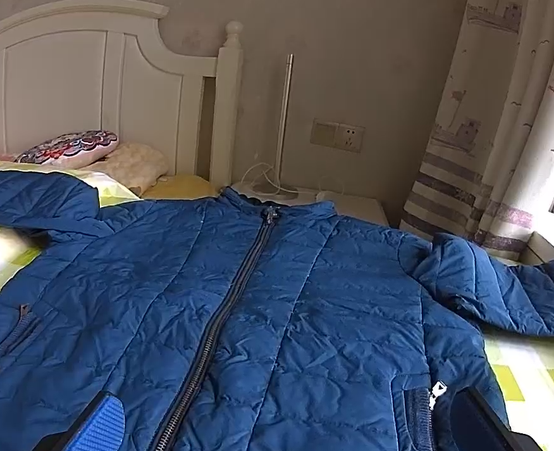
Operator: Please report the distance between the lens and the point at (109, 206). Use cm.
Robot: 58.2 cm
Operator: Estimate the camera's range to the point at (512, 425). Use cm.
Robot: 25.8 cm
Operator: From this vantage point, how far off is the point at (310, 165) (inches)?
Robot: 50.9 in
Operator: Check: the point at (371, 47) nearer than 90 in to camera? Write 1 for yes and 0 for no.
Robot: 1
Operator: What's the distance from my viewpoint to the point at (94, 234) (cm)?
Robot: 47.4 cm
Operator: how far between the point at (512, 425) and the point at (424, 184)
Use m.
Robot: 0.813 m
